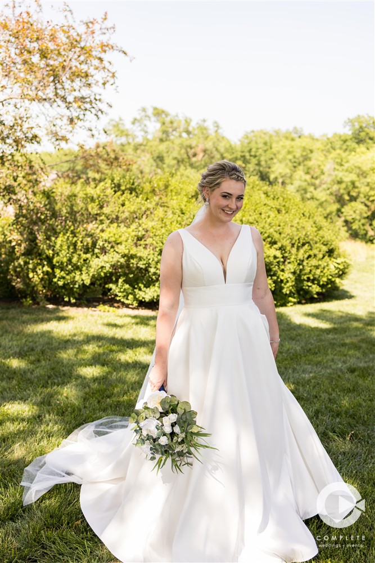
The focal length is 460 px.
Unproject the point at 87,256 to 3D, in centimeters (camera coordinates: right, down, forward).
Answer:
(-204, -51, 935)

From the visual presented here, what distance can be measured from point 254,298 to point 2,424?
2736 mm

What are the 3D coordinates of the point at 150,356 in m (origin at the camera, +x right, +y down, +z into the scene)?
(-0.51, 1.05, 6.38)

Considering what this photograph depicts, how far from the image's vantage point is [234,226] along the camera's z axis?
3176 mm

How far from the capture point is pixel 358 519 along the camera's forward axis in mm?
3029

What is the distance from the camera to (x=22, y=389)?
5160 millimetres

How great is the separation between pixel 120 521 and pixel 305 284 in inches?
332

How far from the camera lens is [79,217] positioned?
9.63 m

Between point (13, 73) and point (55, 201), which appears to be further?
point (55, 201)

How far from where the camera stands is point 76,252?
943cm

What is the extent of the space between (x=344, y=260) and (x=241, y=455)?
365 inches

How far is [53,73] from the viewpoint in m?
8.02

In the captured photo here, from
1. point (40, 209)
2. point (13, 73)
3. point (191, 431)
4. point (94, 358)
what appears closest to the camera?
point (191, 431)

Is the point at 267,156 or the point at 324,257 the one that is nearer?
the point at 324,257

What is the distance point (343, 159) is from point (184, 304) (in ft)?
104

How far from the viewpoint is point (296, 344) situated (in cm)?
719

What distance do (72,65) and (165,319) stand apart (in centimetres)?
701

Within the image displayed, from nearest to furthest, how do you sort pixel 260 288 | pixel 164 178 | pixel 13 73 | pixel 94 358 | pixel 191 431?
pixel 191 431, pixel 260 288, pixel 94 358, pixel 13 73, pixel 164 178

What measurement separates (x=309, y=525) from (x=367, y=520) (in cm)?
40

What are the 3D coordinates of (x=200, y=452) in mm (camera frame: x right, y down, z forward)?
(80, 1054, 2812)

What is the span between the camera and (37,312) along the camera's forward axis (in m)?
9.21

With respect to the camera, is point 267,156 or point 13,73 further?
point 267,156

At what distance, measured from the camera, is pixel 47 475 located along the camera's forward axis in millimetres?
3494
